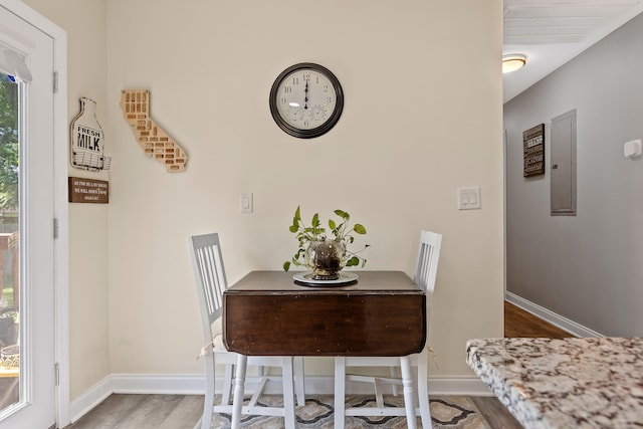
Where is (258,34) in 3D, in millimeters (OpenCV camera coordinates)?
(-362, -1036, 2344)

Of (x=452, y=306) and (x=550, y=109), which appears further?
(x=550, y=109)

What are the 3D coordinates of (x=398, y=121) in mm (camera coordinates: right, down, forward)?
(435, -529, 2305)

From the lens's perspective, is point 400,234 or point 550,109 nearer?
point 400,234

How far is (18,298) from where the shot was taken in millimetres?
1753

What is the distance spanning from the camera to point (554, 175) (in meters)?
3.67

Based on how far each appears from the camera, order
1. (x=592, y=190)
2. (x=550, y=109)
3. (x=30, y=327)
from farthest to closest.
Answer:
1. (x=550, y=109)
2. (x=592, y=190)
3. (x=30, y=327)

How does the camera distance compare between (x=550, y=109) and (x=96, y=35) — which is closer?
(x=96, y=35)

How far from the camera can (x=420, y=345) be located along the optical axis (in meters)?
1.70

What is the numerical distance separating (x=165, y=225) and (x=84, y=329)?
0.68m

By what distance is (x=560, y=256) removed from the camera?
141 inches

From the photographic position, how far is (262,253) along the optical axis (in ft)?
7.68

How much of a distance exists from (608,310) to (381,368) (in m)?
1.87

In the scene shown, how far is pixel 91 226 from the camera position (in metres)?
2.22

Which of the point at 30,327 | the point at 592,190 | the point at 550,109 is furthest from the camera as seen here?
the point at 550,109

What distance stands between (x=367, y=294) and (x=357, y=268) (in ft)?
1.97

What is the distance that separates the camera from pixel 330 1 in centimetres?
232

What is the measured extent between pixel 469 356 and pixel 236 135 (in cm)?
199

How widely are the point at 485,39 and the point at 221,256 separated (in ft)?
6.22

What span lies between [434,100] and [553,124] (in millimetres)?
2016

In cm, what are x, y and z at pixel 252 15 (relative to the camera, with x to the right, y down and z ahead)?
(-40, -115, 234)

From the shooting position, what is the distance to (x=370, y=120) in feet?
7.58

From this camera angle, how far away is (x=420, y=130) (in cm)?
230
